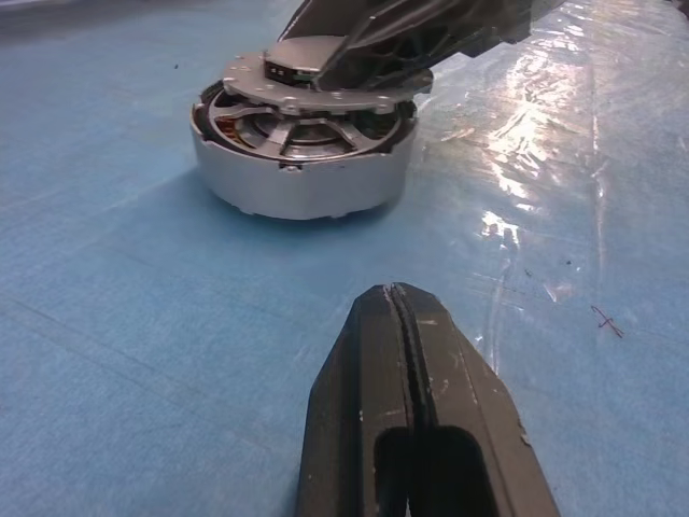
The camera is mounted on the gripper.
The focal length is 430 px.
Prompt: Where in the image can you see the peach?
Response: not in frame

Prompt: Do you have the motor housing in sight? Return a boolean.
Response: true

